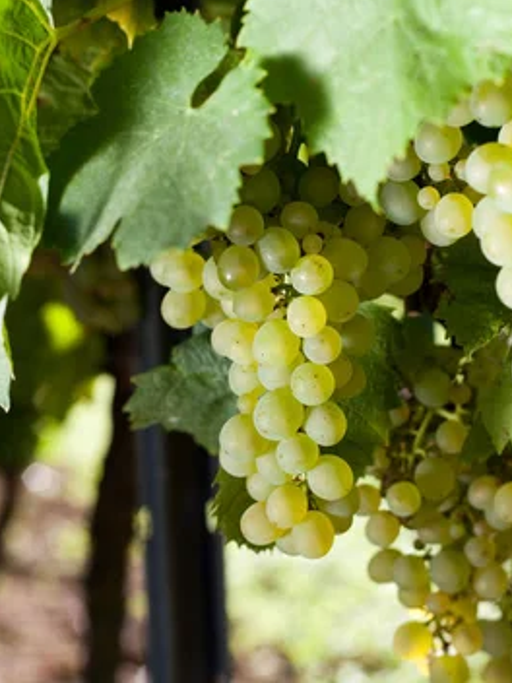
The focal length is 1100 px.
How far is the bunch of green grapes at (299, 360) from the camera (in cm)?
35.8
